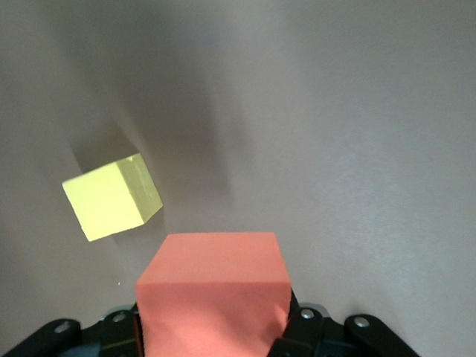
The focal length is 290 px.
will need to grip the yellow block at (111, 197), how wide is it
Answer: Around 3.1 inches
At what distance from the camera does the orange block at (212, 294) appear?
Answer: Around 4.2 inches
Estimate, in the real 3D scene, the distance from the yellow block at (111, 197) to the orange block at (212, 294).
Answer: Around 7.4 inches
